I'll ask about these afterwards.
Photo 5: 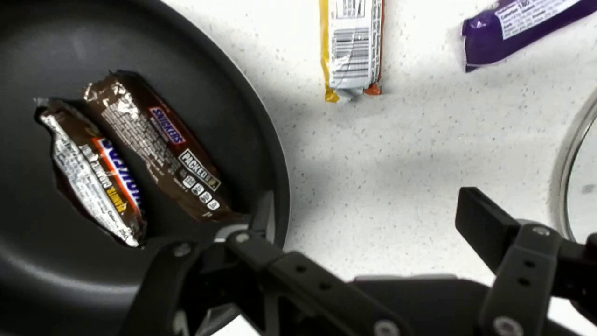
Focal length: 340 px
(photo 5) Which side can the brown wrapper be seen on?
left

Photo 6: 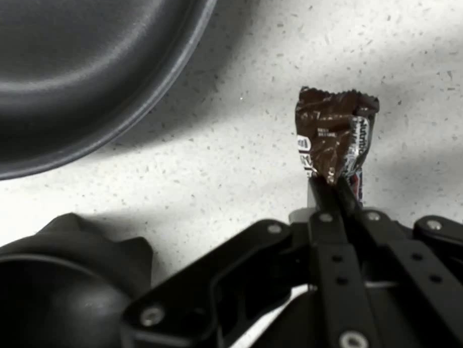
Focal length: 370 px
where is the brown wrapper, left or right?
right

